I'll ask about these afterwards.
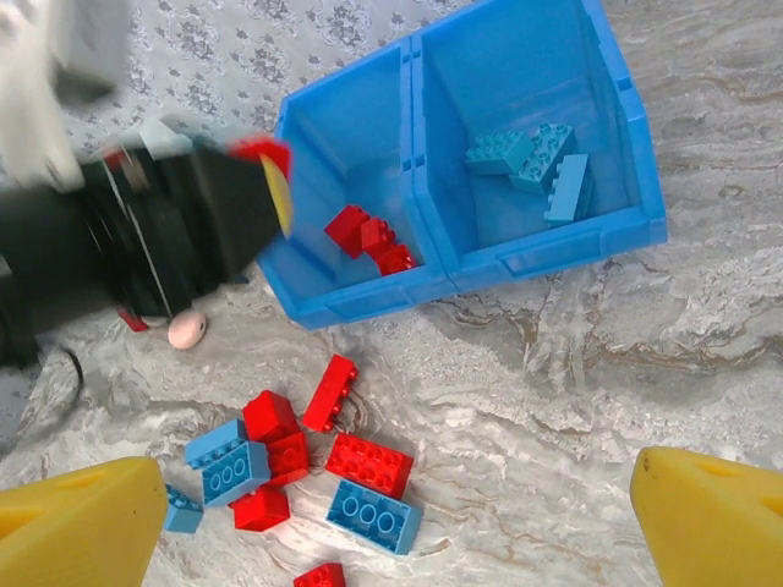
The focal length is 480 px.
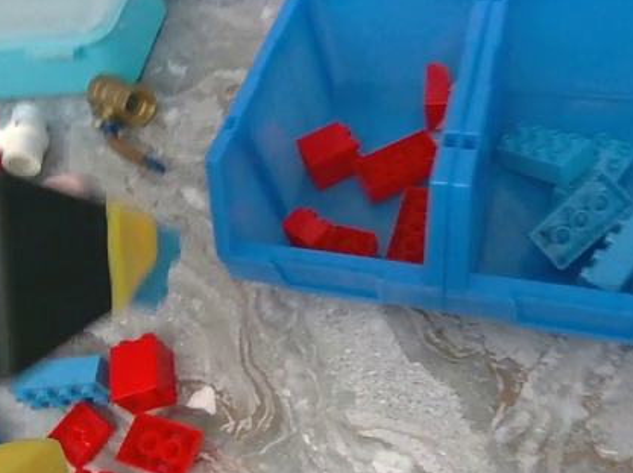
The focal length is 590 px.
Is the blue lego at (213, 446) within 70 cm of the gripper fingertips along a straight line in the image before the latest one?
Yes.
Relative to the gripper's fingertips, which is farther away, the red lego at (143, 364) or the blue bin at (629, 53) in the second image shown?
The blue bin.
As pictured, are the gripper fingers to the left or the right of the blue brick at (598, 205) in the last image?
Left.
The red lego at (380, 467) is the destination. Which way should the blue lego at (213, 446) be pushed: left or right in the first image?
Right.
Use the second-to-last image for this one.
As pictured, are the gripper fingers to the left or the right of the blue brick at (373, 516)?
Right.
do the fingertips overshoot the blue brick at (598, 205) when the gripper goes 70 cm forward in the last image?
Yes.
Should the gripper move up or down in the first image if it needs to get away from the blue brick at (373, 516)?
Up.
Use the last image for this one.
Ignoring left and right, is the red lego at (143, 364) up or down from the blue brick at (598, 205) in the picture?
Down.
